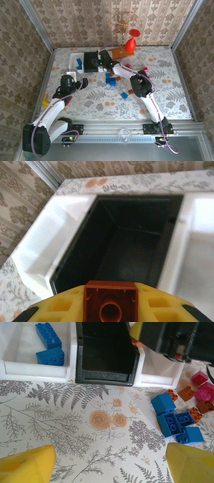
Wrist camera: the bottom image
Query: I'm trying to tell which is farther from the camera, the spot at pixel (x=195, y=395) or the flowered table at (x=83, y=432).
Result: The spot at pixel (x=195, y=395).
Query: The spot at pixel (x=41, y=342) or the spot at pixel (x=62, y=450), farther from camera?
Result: The spot at pixel (x=41, y=342).
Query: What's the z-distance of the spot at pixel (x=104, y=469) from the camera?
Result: Approx. 21.3 centimeters.
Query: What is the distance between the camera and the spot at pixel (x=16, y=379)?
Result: Approx. 20.9 centimeters.
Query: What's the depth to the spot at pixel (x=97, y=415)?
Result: Approx. 25.3 centimeters.
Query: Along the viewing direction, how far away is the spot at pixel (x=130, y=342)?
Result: Approx. 27.3 centimeters.
